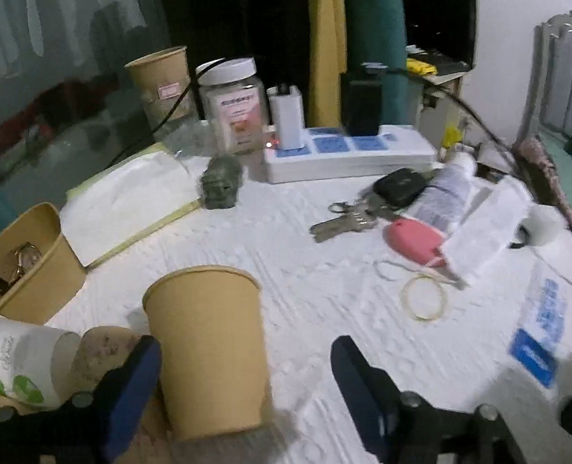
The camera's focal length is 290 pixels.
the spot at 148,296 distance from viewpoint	15 cm.
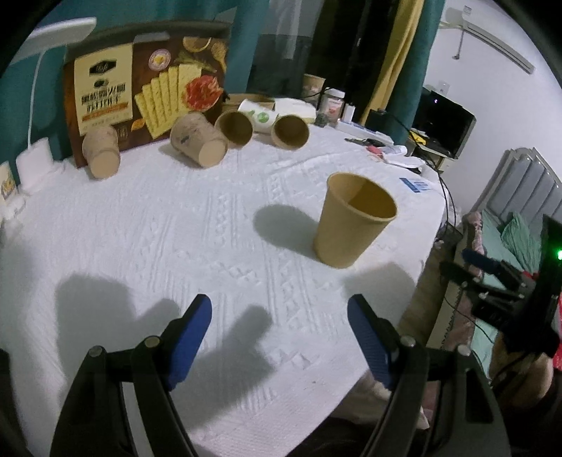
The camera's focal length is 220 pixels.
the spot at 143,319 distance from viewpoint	14 cm.
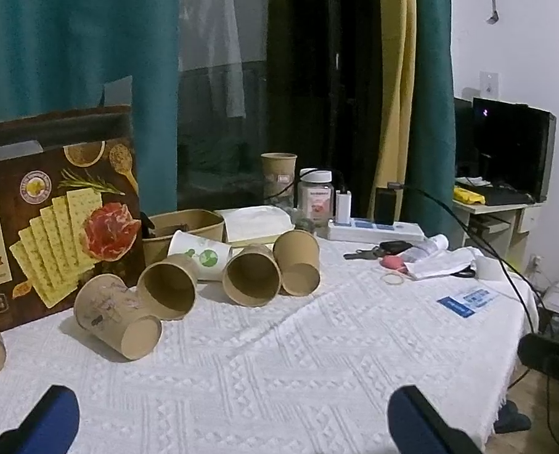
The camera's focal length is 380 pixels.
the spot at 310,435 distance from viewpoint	28 cm.
